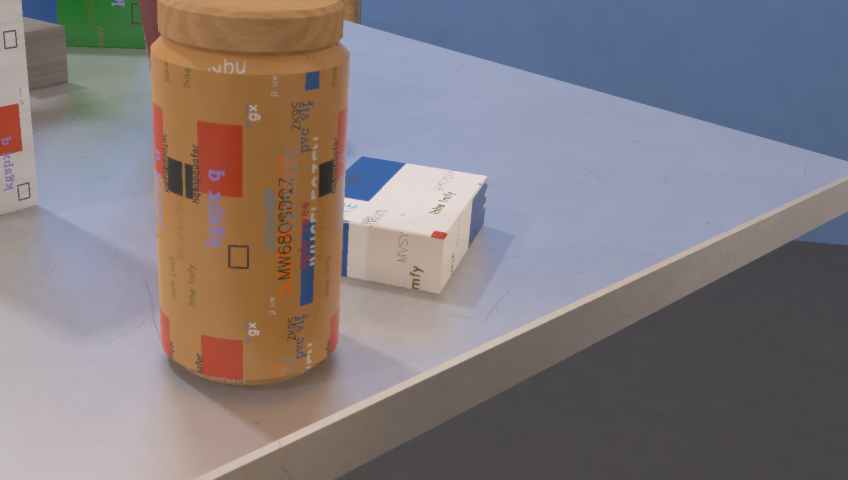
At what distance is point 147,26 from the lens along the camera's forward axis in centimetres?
63.9

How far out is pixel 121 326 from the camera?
430 mm

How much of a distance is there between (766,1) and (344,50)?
2702 mm

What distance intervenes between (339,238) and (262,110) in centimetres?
6.8

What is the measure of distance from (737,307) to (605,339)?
1.418ft

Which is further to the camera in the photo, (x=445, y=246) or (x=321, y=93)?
(x=445, y=246)

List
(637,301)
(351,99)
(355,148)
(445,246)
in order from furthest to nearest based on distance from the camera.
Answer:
(351,99) > (355,148) > (637,301) > (445,246)

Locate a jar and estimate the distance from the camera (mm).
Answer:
(249,184), 356 mm

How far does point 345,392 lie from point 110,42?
572mm

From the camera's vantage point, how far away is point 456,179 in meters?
0.540

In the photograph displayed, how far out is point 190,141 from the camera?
0.354 m

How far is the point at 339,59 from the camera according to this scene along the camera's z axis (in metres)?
0.364

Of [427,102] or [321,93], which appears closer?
[321,93]

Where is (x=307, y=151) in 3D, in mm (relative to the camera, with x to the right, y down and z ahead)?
(-41, -31, 361)

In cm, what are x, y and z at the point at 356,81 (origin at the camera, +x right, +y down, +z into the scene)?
(-5.4, -12.6, 82.2)

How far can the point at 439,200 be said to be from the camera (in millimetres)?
510

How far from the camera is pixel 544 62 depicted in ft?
9.662

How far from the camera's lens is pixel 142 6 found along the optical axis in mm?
635
